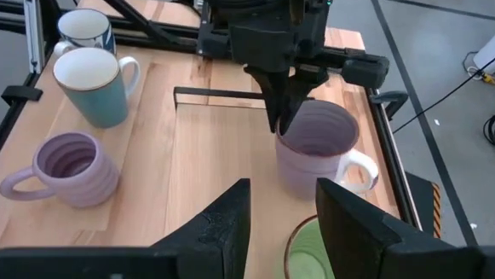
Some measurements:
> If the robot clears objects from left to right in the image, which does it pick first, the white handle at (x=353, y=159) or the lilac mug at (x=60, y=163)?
The lilac mug.
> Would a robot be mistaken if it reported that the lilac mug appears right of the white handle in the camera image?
Yes.
